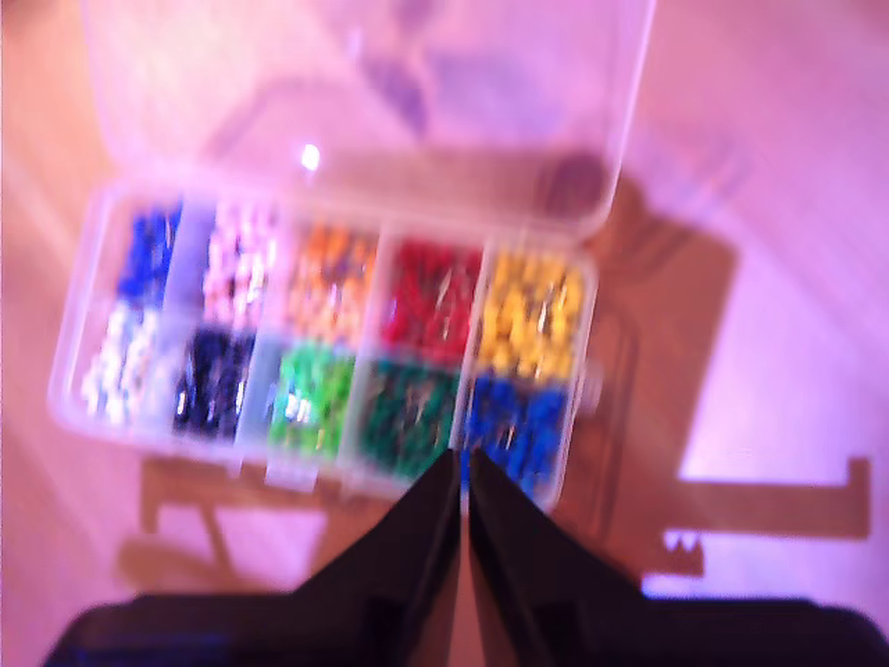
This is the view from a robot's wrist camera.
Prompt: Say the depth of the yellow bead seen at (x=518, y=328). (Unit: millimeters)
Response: It's roughly 151 millimeters from the lens.

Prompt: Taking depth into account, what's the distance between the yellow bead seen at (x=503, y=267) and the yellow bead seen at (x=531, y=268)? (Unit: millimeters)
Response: I get 7 millimeters.

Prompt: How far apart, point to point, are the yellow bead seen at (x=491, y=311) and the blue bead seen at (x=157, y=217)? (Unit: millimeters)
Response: Estimated: 93 millimeters.

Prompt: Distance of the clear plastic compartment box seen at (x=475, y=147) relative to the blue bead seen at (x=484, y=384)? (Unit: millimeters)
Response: I'd say 63 millimeters.

